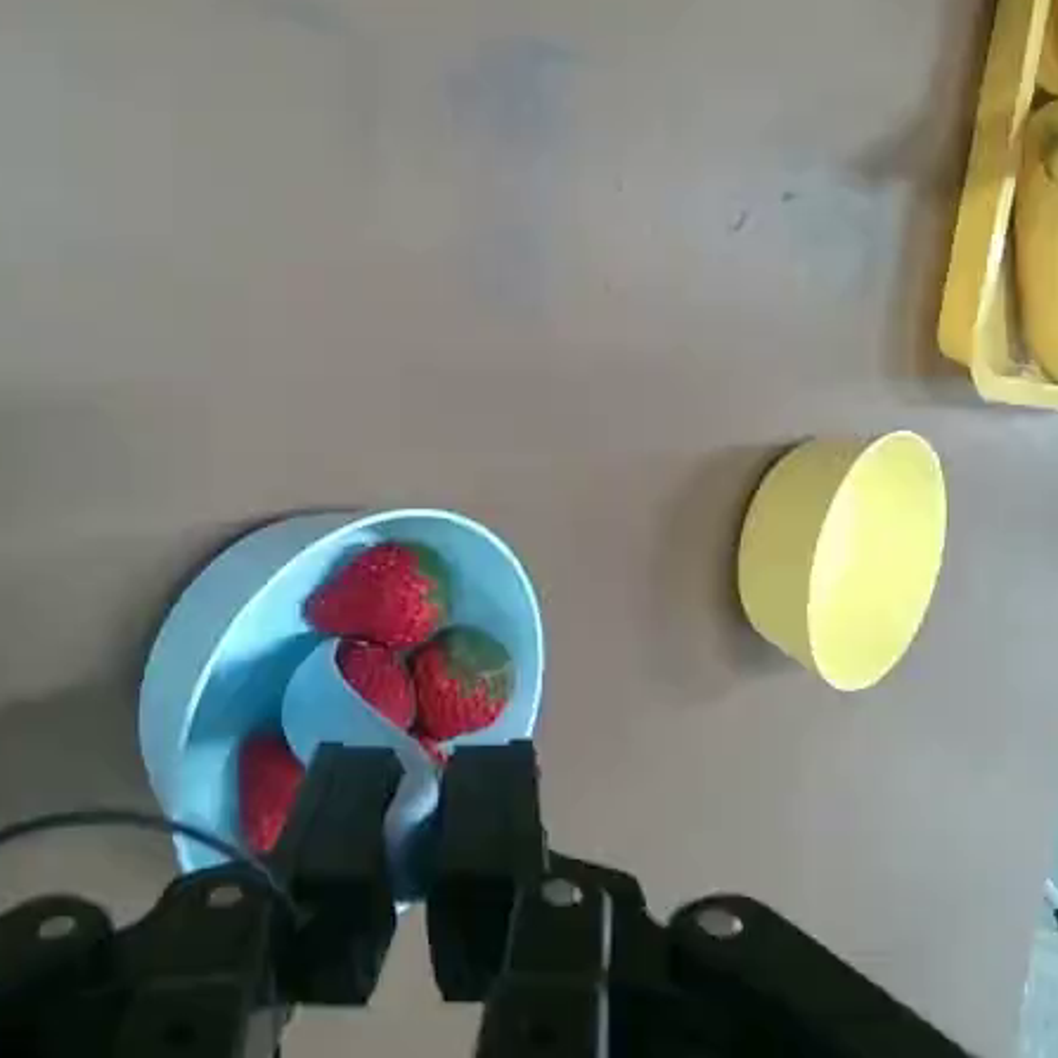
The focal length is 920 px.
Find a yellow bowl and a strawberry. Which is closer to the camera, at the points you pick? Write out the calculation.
Yellow bowl: at (857, 609), depth ≈ 45.0 cm
Strawberry: at (384, 597), depth ≈ 25.2 cm
Comparison: 25.2 < 45.0
Answer: strawberry
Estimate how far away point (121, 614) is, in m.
0.238
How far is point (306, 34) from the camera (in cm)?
24.1
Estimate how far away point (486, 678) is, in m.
0.266
